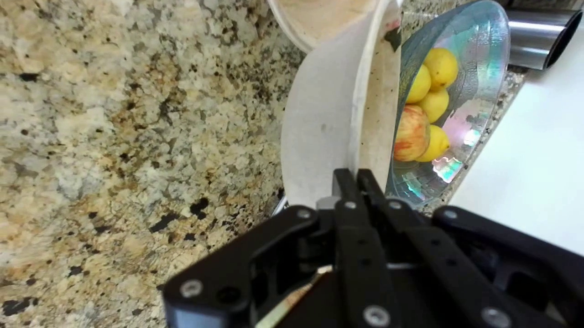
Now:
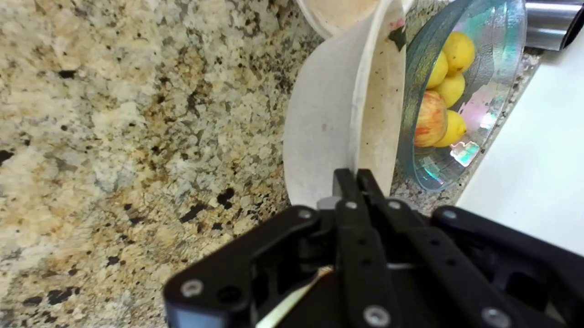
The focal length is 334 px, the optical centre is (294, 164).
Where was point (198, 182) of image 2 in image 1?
[169, 192]
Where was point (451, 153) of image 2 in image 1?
[434, 168]
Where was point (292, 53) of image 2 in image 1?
[271, 63]
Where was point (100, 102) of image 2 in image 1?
[65, 106]
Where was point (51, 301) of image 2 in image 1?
[6, 312]
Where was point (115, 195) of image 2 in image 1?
[79, 203]
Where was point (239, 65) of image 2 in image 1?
[215, 74]
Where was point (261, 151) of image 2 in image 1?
[238, 161]
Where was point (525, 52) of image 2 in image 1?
[510, 70]
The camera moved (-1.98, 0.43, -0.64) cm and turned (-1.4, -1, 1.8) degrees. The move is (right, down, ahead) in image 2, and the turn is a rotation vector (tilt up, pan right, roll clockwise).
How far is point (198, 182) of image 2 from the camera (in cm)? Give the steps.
Same point in image 1: (169, 192)
Lens distortion: small
Without the rotation = (169, 192) rotated by (1.4, 1, -1.8) degrees = (177, 187)
Disparity in x = 177 - 198 = -21 px
Pixels from centre = 177 - 294 = -117 px
Depth = (focal length * move right - pixels from centre * move ahead) / disparity = (334 * (-1.98) - (-117) * (-0.64)) / (-21) = (-661.32 - 74.88) / (-21) = -736.2 / (-21) = 35.1 cm
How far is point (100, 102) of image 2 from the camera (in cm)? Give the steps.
Same point in image 1: (65, 106)
Lens distortion: small
Without the rotation = (65, 106) rotated by (1.4, 1, -1.8) degrees = (71, 105)
Disparity in x = 71 - 100 = -29 px
Pixels from centre = 71 - 294 = -223 px
Depth = (focal length * move right - pixels from centre * move ahead) / disparity = (334 * (-1.98) - (-223) * (-0.64)) / (-29) = (-661.32 - 142.72) / (-29) = -804.04 / (-29) = 27.7 cm
